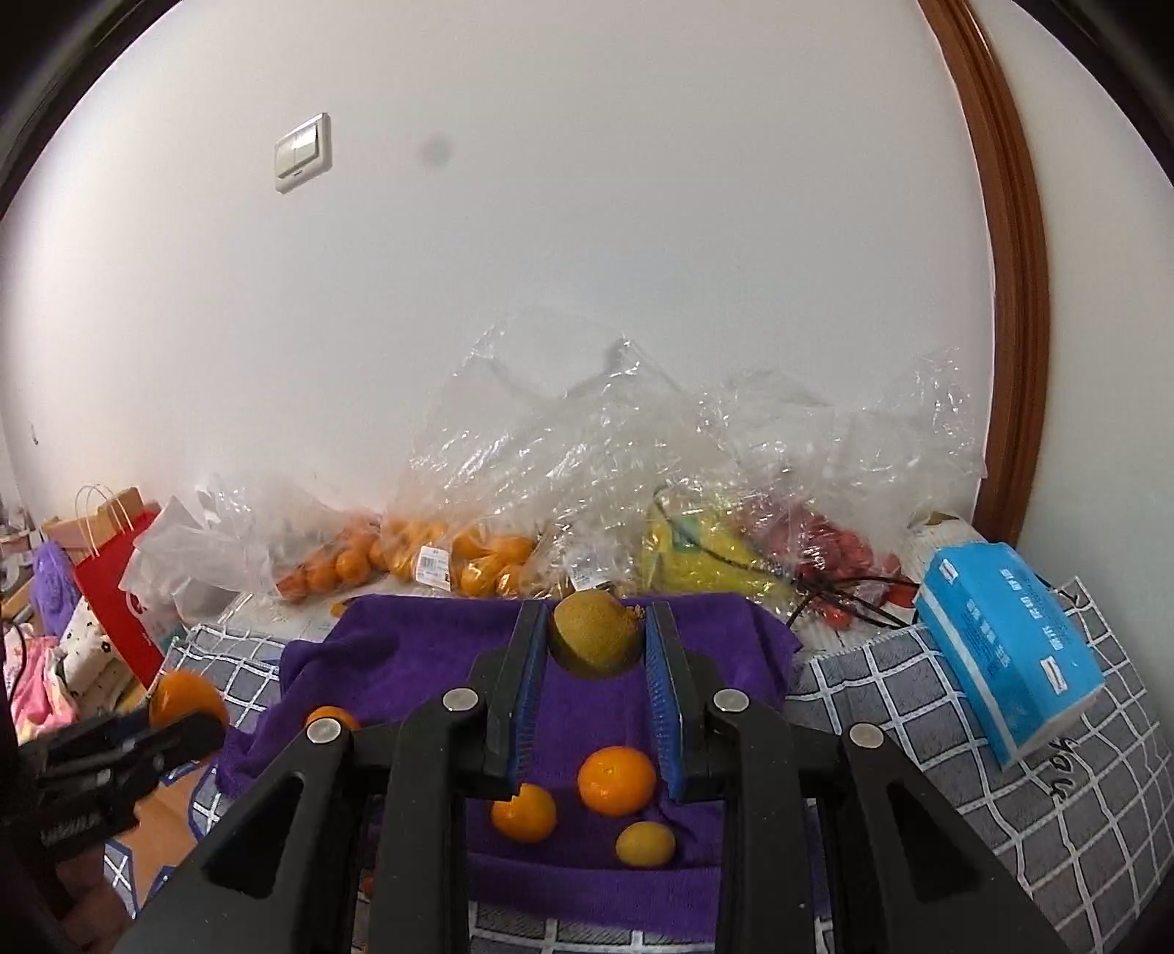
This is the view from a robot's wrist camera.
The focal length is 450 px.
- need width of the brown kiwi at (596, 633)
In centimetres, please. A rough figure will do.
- roughly 2 cm
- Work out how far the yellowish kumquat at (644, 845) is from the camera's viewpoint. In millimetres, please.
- It's roughly 169 mm from the lens.
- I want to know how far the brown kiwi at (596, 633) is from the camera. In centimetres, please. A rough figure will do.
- Somewhere near 11 cm.
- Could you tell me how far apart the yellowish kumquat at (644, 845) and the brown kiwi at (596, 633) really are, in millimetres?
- approx 147 mm
